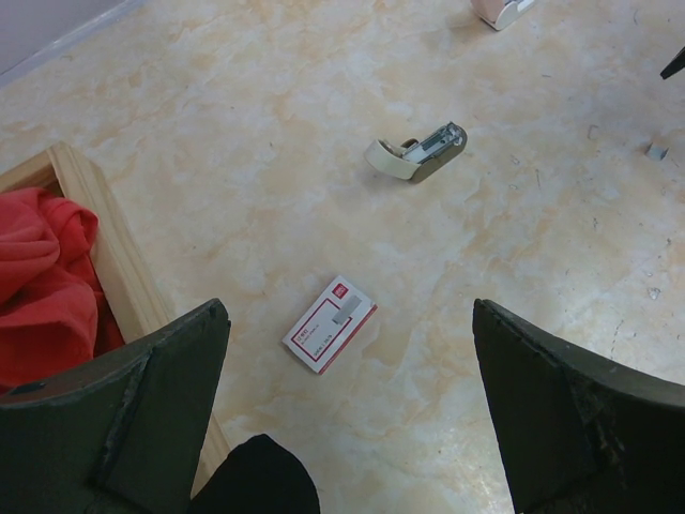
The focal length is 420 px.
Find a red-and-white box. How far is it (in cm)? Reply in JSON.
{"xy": [340, 311], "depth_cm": 32.1}
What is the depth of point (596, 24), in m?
0.38
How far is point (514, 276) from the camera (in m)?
0.32
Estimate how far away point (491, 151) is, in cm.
35.7
